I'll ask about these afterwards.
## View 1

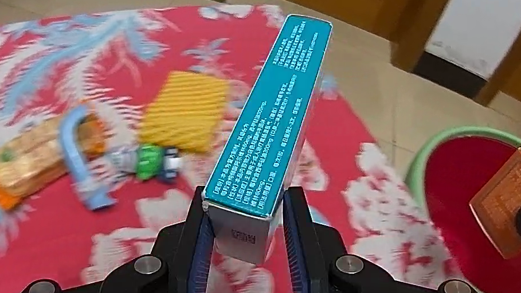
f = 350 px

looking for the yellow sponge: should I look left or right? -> Left.
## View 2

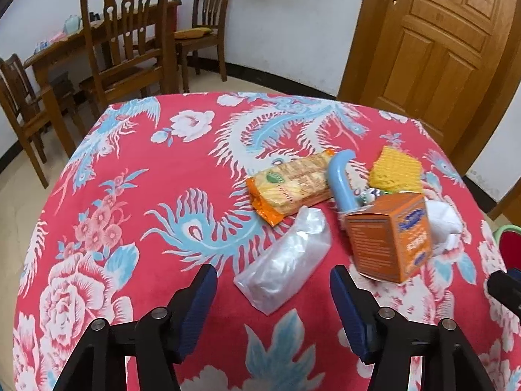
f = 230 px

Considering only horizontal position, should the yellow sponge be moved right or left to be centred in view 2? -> Left.
